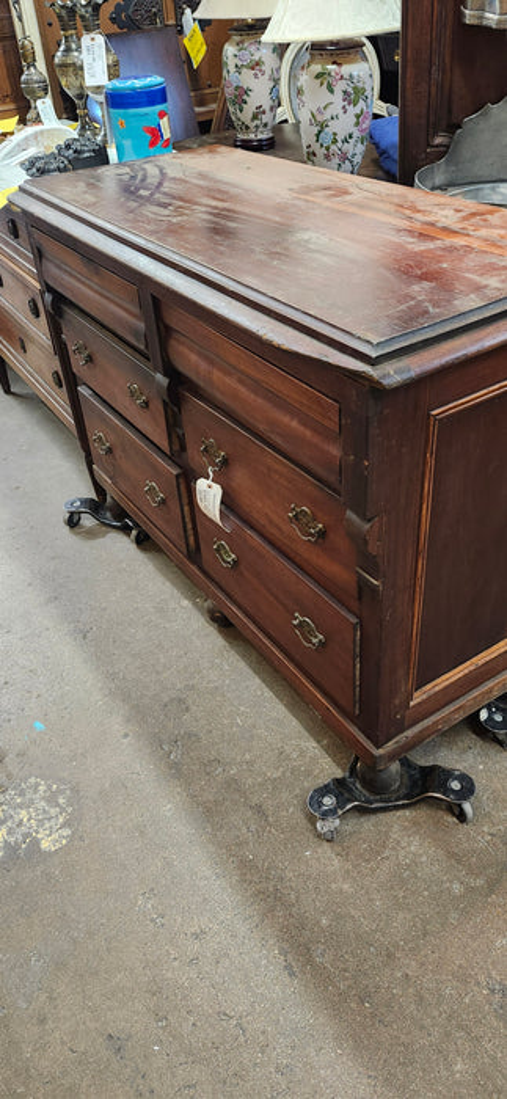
How far away does the cabinet drawer seen at [286, 606] sit from the point where this was shot?
=> 6.6 feet.
When you look at this photo, can you tell me which of the two, the blue plastic container seen at [138, 116] or the surface at [324, 897], is positioned farther away from the camera that took it?
=> The blue plastic container seen at [138, 116].
What is the depth value of the ornate metal object seen at [32, 80]?
=> 11.5 feet.
Now find how far the blue plastic container seen at [138, 116] is from the ornate metal object seen at [32, 80].
=> 4.2 feet.
The drawer seen at [273, 496] and the surface at [104, 616]: which is further from the camera?
=> The surface at [104, 616].
The metal hardware seen at [390, 792] is how far from the camera?
=> 6.6 feet.
